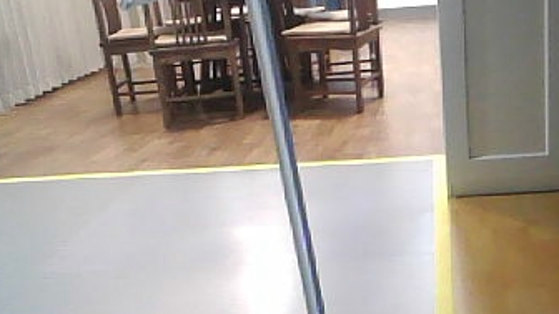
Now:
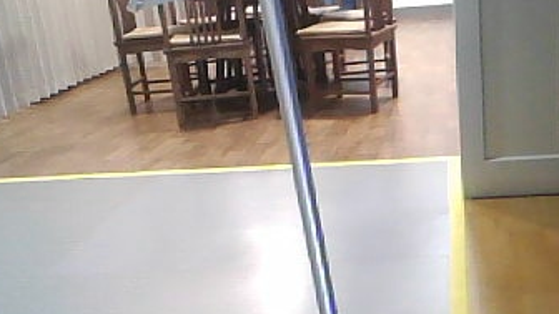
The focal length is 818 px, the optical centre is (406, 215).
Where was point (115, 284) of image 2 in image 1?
[103, 283]
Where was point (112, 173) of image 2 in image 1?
[98, 174]
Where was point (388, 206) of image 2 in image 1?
[374, 205]
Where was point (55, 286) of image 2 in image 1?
[43, 285]
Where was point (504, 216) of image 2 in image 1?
[489, 214]
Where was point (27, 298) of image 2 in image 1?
[14, 297]
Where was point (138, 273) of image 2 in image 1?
[126, 272]
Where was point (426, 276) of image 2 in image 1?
[412, 273]
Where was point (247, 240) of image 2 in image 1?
[233, 238]
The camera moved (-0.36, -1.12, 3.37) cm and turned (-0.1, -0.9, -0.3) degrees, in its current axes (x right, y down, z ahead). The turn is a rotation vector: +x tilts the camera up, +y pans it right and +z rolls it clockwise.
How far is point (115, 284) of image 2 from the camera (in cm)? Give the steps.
Same point in image 1: (103, 283)
Lens distortion: small
Corrected for the turn = (103, 283) rotated by (0.1, 0.9, 0.3) degrees = (117, 280)
Parallax in y = 280 - 284 = -4 px, too small to triangulate
Depth by eye ≈ 266.9 cm
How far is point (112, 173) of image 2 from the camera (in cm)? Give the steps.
Same point in image 1: (98, 174)
Lens distortion: small
Corrected for the turn = (98, 174) rotated by (0.1, 0.9, 0.3) degrees = (113, 171)
Parallax in y = 171 - 173 = -2 px, too small to triangulate
Depth by eye ≈ 401.2 cm
